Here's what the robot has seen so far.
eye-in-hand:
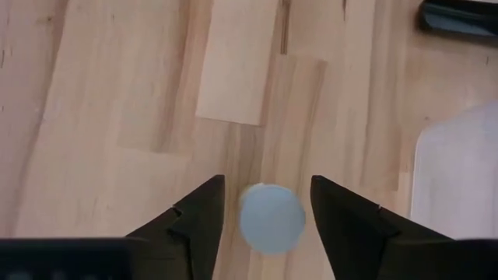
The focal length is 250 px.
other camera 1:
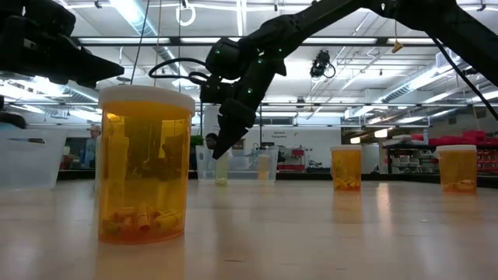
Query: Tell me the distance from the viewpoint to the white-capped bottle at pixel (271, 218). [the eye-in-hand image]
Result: 9.8 cm
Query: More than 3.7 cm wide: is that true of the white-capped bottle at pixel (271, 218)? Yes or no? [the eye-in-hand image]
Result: no
